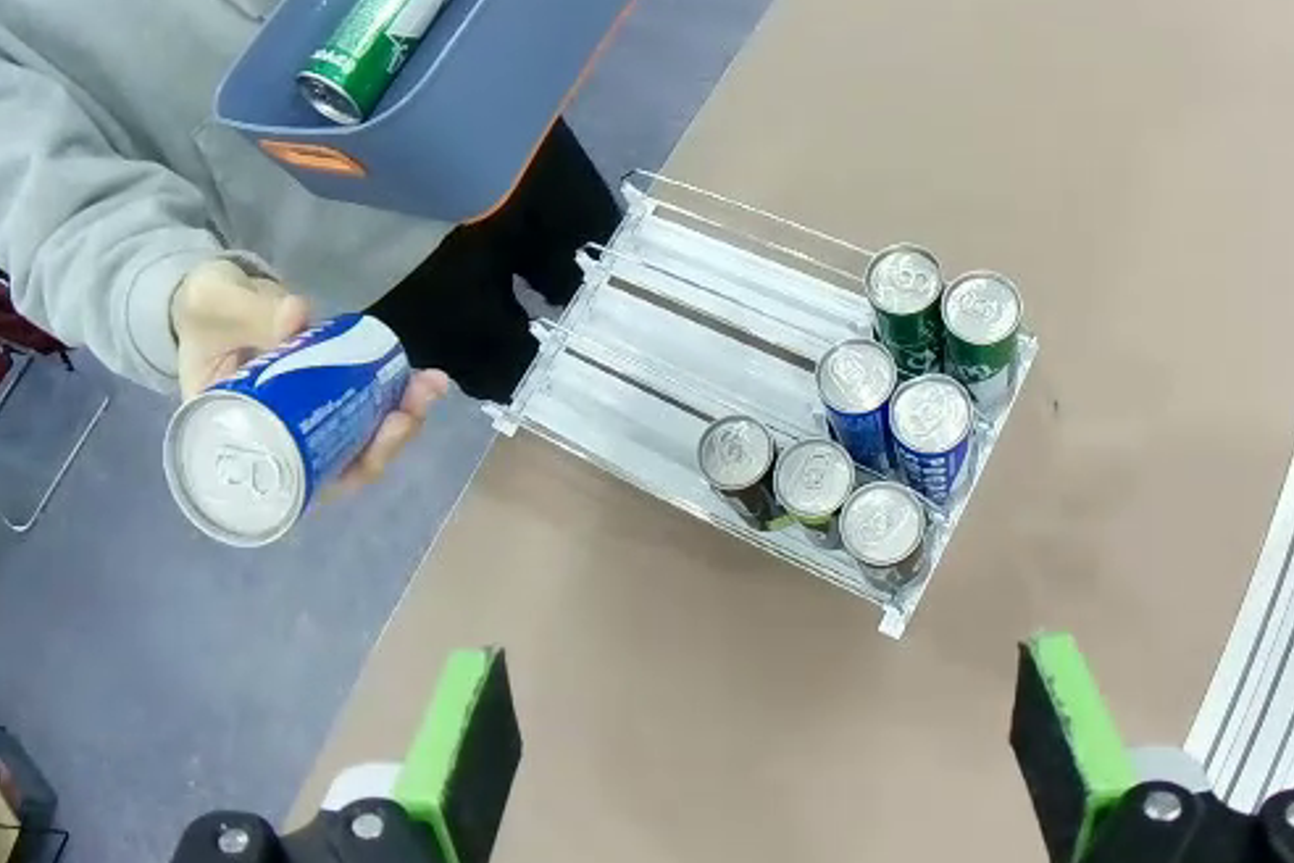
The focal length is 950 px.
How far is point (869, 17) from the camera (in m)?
0.884
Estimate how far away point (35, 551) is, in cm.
192.8
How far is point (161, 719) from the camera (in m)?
1.667
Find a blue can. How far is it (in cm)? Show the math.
Position in the image: (929, 409)
Opposite edges: (895, 439), (971, 439)
Size in the image = 971 − 895 = 76 px
True size ≈ 4.6 cm
Distance = focal length × true size / size in the image = 950 × 4.6 / 76 = 57.5 cm
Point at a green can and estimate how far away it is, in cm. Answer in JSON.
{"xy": [356, 67], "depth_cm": 53.5}
